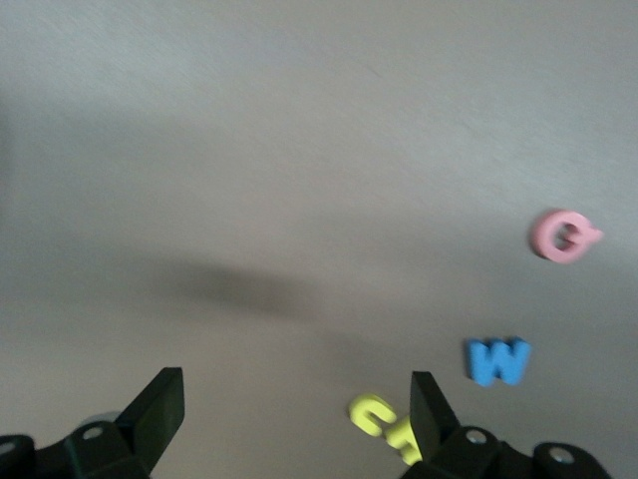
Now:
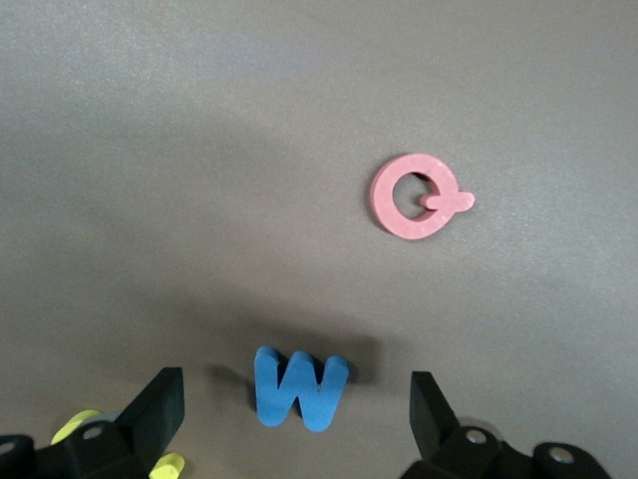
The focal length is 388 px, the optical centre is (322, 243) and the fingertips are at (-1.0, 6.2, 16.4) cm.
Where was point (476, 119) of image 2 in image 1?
[596, 181]
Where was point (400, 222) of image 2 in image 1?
[555, 252]
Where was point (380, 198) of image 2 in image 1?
[544, 241]
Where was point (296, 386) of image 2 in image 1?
[498, 361]
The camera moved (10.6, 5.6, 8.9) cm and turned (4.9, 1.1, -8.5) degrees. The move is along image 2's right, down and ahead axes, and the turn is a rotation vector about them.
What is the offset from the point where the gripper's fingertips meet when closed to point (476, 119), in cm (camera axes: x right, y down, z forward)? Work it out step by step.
In image 1: (596, 181)
Lens distortion: small
Without the rotation = (596, 181) rotated by (-4.9, -1.1, 8.5) degrees = (587, 255)
Disparity in y = 255 - 119 = 136 px
Pixels from centre = 255 - 243 = 12 px
Depth = (focal length · move down - pixels from centre · move ahead) / disparity = (388 · 5.6 - 12 · 8.9) / 136 = (2172.8 - 106.8) / 136 = 2066 / 136 = 15.2 cm
Right of the camera = (x - centre x) · depth / focal length = (476 - 322) · 15.2 / 388 = 6.0 cm
Down from the camera = (y - centre y) · depth / focal length = (119 - 243) · 15.2 / 388 = -4.9 cm
From the fingertips = (right, down, depth) - fingertips = (6.0, -4.9, 15.2) - (-1.0, 6.2, 16.4) = (7.0, -11.1, -1.2) cm
Between the fingers? no
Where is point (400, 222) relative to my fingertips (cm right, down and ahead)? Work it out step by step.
In image 1: (555, 252)
Lens distortion: small
Without the rotation = (555, 252) rotated by (-4.9, -1.1, 8.5) degrees = (541, 319)
Disparity in x = 541 - 400 = 141 px
Pixels from centre = 541 - 322 = 219 px
Depth = (focal length · move right - pixels from centre · move ahead) / disparity = (388 · 10.6 - 219 · 8.9) / 141 = (4112.8 - 1949.1) / 141 = 2163.7 / 141 = 15.3 cm
Right of the camera = (x - centre x) · depth / focal length = (400 - 322) · 15.3 / 388 = 3.1 cm
Down from the camera = (y - centre y) · depth / focal length = (222 - 243) · 15.3 / 388 = -0.8 cm
From the fingertips = (right, down, depth) - fingertips = (3.1, -0.8, 15.3) - (-1.0, 6.2, 16.4) = (4.1, -7.0, -1.1) cm
Between the fingers? no
